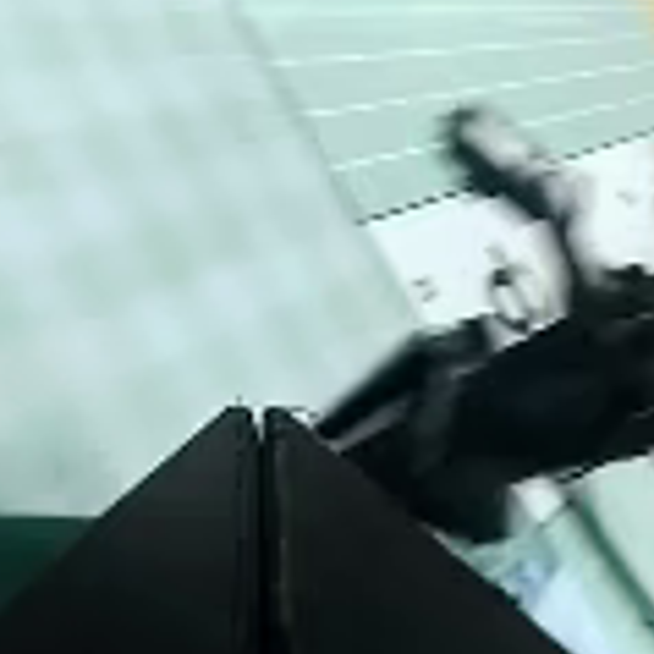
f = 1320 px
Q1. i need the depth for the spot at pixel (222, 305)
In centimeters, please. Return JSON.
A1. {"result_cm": 83.1}

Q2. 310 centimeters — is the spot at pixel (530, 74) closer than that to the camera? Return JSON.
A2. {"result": true}

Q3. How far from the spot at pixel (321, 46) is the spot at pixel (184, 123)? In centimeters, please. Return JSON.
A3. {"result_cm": 24.5}

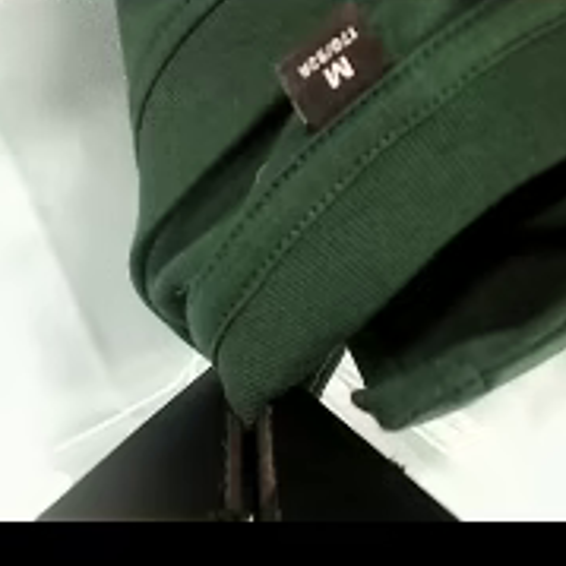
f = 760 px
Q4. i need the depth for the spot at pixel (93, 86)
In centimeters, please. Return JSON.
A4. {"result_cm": 18.3}

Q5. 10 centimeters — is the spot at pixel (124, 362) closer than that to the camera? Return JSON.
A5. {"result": false}

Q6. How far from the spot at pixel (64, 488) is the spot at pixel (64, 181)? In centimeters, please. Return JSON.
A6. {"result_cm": 8.7}

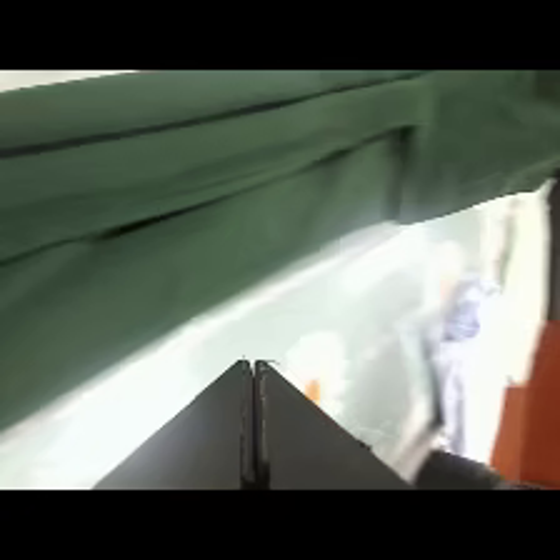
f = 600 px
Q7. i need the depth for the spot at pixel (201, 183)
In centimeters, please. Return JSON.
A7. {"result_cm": 35.5}

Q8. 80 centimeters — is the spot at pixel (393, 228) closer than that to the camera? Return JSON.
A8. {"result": true}

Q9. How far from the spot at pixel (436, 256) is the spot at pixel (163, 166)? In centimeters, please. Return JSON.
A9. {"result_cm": 45.2}

